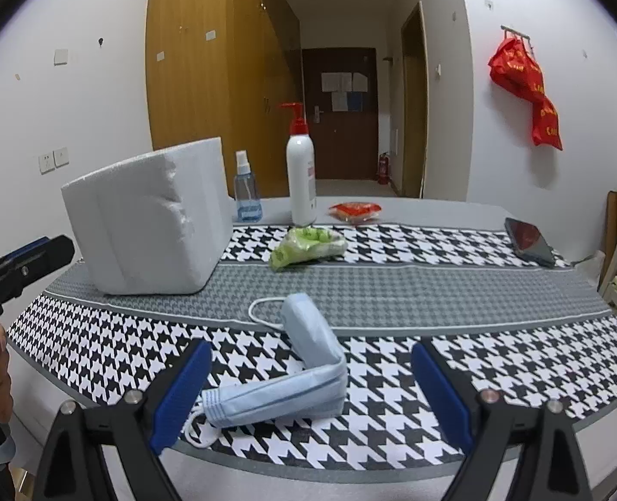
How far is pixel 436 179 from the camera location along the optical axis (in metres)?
1.69

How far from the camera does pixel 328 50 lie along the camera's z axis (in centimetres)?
297.9

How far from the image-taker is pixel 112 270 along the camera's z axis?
0.861ft

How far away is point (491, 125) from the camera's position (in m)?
0.99

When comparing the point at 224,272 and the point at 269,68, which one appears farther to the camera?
the point at 269,68

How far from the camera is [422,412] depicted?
14.3 cm

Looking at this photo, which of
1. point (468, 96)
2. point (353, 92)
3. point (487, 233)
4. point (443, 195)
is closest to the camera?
point (487, 233)

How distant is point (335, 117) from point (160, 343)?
12.637 ft

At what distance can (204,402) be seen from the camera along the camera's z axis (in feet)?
0.42

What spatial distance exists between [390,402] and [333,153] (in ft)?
12.76

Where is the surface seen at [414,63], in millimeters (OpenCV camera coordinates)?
(1063, -1931, 2038)

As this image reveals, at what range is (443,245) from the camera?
351 millimetres

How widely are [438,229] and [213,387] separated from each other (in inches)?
15.44

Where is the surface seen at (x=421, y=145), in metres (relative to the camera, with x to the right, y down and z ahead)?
(1.180, -1.120, 2.458)

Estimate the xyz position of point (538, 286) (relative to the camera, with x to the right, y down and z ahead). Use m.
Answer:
(0.299, 0.041, 0.245)

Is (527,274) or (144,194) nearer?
(144,194)

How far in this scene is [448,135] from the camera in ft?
4.49

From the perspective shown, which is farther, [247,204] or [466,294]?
[247,204]

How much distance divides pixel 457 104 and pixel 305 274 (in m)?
1.48

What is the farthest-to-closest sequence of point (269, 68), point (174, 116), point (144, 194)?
point (269, 68) > point (174, 116) > point (144, 194)

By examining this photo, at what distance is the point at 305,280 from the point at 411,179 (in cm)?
275.1

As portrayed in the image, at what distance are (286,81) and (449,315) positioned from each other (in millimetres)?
2877

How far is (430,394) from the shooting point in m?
0.08
